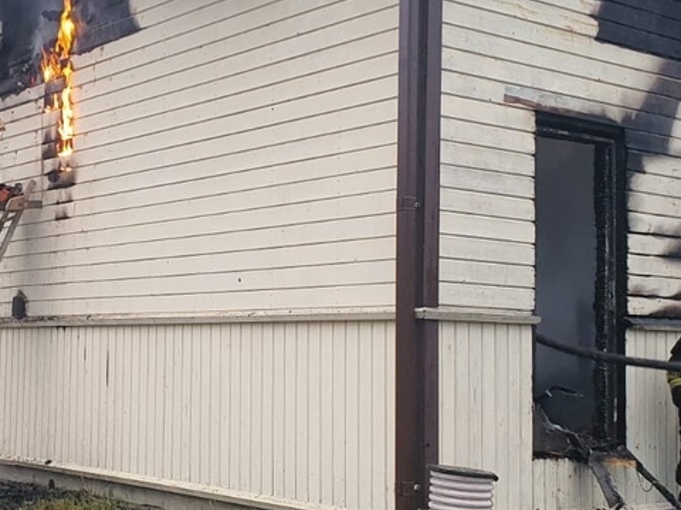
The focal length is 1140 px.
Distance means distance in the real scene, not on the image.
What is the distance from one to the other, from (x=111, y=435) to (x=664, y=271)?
4.36 meters

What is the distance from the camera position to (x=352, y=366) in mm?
7165

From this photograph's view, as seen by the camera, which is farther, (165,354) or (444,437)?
(165,354)

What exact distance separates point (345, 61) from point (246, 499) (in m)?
3.02

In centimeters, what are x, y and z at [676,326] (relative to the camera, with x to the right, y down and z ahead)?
(230, 50, 821)

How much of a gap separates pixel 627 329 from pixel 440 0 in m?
2.61

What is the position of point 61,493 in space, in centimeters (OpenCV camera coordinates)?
(-230, 198, 925)

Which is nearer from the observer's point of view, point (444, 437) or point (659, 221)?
point (444, 437)

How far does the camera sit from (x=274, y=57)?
311 inches

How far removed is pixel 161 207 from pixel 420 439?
3068 mm

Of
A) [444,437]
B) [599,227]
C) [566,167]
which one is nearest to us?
[444,437]

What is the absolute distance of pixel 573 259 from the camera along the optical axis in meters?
10.4

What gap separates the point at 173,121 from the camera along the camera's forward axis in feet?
28.4

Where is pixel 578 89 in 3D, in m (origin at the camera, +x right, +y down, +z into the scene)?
(1.55, -1.09, 7.78)

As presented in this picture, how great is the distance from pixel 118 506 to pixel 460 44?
4303mm

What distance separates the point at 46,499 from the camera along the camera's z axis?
8906 mm

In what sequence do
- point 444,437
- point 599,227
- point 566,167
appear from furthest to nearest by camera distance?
point 566,167, point 599,227, point 444,437

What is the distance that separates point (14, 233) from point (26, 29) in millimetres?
1921

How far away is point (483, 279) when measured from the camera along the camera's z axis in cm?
709

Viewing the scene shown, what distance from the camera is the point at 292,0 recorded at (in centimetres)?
780

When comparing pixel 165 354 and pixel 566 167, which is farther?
pixel 566 167

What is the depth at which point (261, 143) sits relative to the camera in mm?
7946

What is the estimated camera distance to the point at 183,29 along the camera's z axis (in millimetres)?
8640
